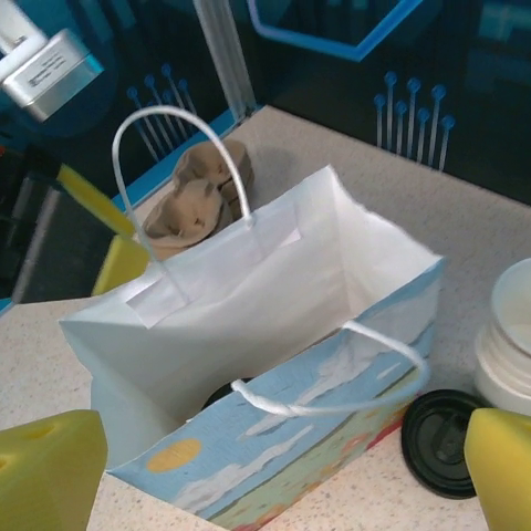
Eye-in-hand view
Work out how much the end effector should move sideways and vertically to point at the loose black lid. [inches] A rough figure will do. Format: JSON Use signs: + is right and up. Answer: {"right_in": 6, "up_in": -10}
gripper pushed 4 in where it points... still short of the loose black lid? Format: JSON Answer: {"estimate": true}
